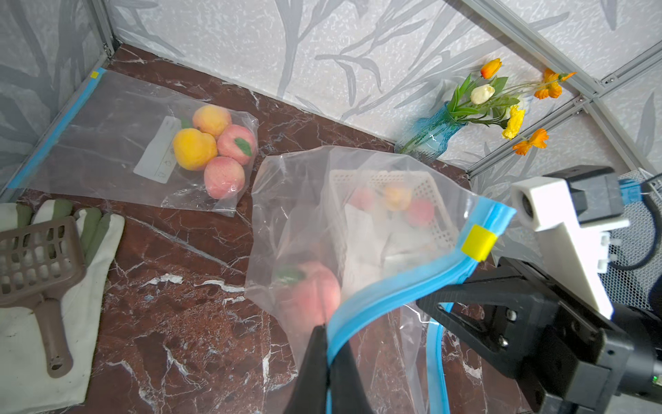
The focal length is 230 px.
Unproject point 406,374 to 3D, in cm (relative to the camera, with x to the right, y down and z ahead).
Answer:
(16.0, 33.0, 48.3)

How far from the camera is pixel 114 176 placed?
407mm

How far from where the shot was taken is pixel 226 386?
0.35 metres

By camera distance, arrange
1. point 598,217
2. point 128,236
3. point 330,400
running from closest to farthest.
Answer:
point 330,400
point 598,217
point 128,236

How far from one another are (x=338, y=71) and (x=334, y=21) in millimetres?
113

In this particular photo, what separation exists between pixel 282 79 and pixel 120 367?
25.29 inches

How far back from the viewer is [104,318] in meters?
0.33

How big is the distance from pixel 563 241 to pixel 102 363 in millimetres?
517

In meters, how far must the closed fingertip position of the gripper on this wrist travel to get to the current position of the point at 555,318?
0.17

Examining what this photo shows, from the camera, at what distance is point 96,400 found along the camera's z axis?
296 millimetres

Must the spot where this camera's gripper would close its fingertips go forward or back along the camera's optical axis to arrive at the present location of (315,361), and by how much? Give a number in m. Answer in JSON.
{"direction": "back", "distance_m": 0.021}

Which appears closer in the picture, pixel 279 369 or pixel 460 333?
pixel 460 333

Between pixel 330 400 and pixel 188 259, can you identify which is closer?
pixel 330 400

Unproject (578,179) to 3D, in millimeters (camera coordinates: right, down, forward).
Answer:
(152, -15, 142)

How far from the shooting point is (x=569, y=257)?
15.1 cm

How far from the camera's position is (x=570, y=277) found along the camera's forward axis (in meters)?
0.15

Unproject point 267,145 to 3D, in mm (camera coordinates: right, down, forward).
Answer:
(-154, -140, 572)

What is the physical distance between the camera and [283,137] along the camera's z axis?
60.4cm

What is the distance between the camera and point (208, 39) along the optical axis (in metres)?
0.55

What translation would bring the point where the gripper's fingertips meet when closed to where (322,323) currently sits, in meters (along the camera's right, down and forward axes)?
(-0.005, 0.025, 0.065)

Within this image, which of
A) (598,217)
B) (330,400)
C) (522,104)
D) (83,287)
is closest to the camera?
(330,400)

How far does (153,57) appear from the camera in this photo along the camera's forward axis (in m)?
0.54

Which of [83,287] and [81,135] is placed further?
[81,135]

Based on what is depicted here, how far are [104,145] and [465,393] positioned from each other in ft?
2.89

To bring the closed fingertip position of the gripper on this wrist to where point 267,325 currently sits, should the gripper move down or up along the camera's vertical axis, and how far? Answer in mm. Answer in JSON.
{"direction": "down", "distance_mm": 148}

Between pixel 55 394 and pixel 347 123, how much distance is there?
769 mm

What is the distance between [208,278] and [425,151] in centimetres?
65.4
